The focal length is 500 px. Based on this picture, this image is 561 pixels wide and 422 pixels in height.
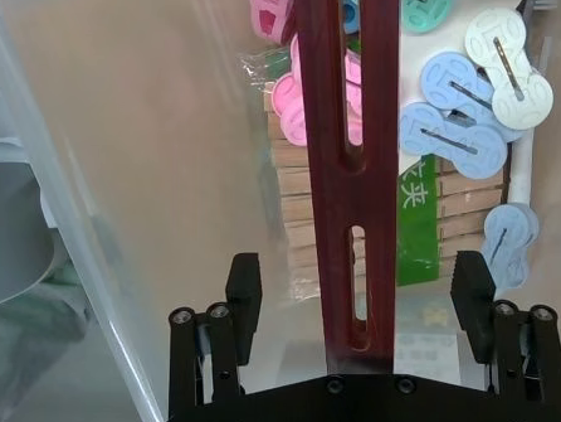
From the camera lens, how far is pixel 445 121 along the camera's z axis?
219 mm

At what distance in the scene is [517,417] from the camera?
0.109 meters

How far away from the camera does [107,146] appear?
6.73 inches

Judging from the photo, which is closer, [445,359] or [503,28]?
[503,28]

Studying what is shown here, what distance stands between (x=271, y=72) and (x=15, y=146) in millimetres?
392

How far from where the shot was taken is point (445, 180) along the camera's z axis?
0.256 m

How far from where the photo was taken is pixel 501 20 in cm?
19.8

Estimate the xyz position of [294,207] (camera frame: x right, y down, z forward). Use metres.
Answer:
(0.008, -0.002, 0.264)

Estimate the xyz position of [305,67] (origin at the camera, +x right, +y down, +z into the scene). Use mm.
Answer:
(5, -26, 91)

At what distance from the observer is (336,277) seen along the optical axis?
11.4 cm

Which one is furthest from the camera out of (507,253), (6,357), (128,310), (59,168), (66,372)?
(66,372)

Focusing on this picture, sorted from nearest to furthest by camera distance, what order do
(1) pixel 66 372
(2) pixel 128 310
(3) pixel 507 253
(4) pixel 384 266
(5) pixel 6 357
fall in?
1. (4) pixel 384 266
2. (2) pixel 128 310
3. (3) pixel 507 253
4. (5) pixel 6 357
5. (1) pixel 66 372

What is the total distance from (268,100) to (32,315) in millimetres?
863

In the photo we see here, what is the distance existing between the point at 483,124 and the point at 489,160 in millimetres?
17

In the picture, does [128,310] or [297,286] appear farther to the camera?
[297,286]

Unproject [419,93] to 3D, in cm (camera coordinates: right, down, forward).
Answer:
(6.4, -5.4, 22.2)

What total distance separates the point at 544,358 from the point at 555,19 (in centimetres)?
16.6

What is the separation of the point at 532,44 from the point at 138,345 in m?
0.219

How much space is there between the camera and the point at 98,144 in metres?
0.166

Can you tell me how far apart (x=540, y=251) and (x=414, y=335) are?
0.090 meters

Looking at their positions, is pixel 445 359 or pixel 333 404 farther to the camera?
pixel 445 359

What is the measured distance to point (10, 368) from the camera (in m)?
0.861

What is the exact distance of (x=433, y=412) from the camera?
112 mm
